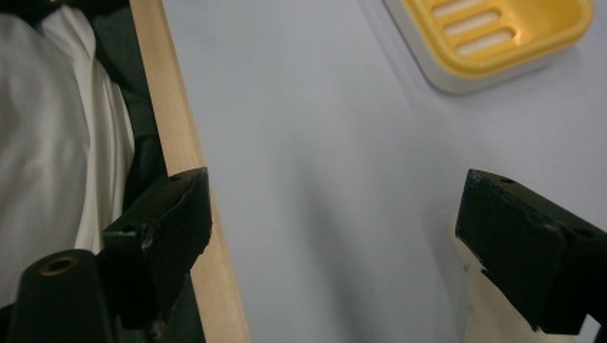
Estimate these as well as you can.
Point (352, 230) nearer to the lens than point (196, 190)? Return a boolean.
False
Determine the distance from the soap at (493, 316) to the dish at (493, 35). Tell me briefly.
The soap at (493, 316) and the dish at (493, 35) sit about 17.8 cm from each other.
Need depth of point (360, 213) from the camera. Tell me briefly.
The range from the camera to point (360, 213) is 19.2 cm.
